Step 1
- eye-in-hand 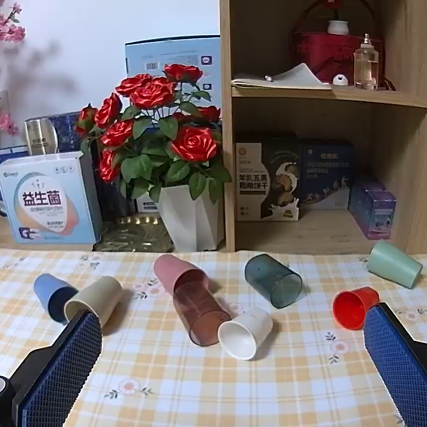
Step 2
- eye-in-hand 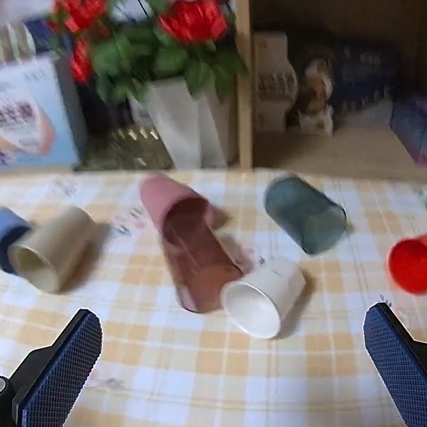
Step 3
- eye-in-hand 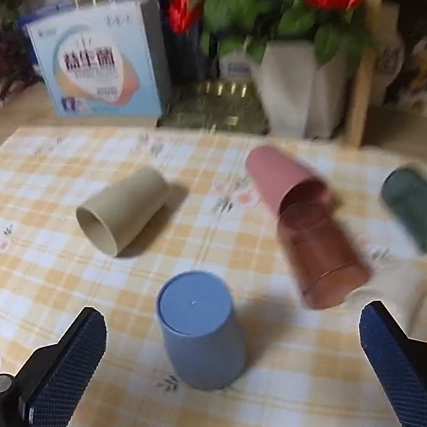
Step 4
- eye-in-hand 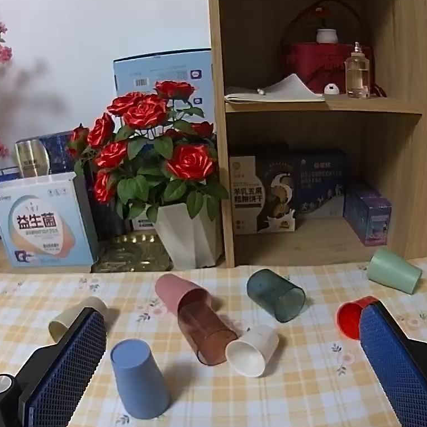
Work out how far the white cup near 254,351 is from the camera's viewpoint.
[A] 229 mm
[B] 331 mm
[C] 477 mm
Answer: C
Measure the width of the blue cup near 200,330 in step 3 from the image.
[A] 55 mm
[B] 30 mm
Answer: A
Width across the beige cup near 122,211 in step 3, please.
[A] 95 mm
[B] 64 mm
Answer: B
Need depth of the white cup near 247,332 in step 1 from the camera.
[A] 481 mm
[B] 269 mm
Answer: A
